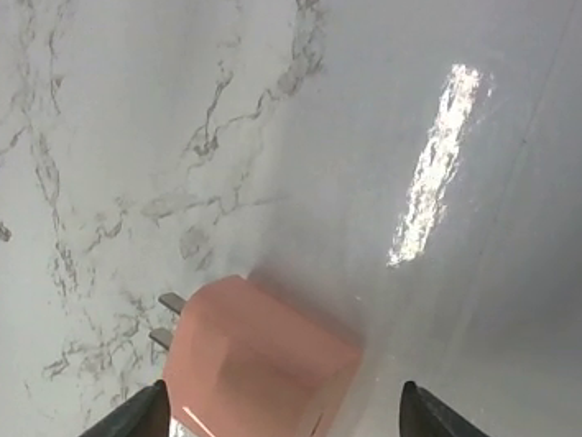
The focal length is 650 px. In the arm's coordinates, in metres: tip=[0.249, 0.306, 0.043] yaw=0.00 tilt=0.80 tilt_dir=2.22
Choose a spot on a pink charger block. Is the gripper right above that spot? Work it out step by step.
Pink charger block: at (255, 377)
Going straight down, the gripper lands at: (291, 396)
Error right in the image ≈ -0.010 m
Error up in the image ≈ 0.004 m
Image right, in the arm's axes = (cos(yaw), sin(yaw)) = (cos(0.00), sin(0.00)) = (1.000, 0.000)
Image up, in the arm's axes = (-sin(yaw), cos(yaw)) = (0.000, 1.000)
Move = error right · image right + error up · image up = -0.010 · (1.000, 0.000) + 0.004 · (0.000, 1.000) = (-0.010, 0.004) m
New position = tip + move = (0.249, 0.306) + (-0.010, 0.004) = (0.239, 0.310) m
Distance to move = √((-0.010)² + 0.004²) = 0.011 m
Lined up (within 0.02 m)? 0.011 < 0.02, so yes
